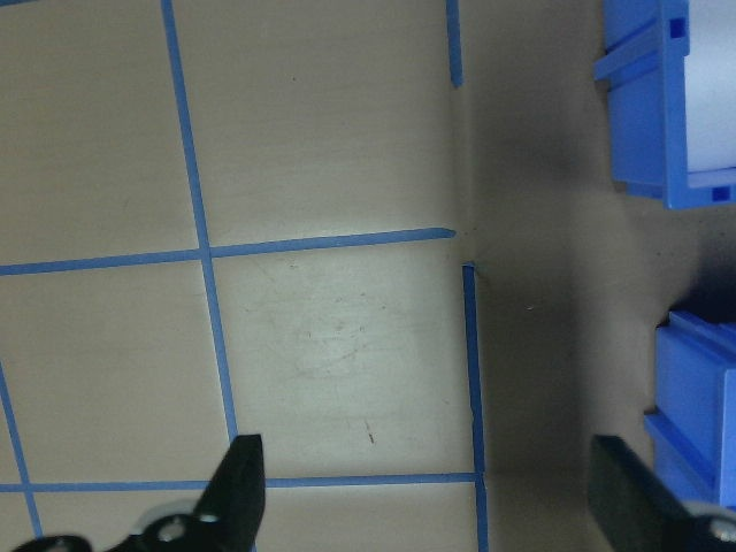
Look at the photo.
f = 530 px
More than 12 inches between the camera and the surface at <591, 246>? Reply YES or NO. YES
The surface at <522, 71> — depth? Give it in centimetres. 43
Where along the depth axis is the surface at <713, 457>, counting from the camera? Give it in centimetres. 37
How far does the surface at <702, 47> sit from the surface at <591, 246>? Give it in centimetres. 17
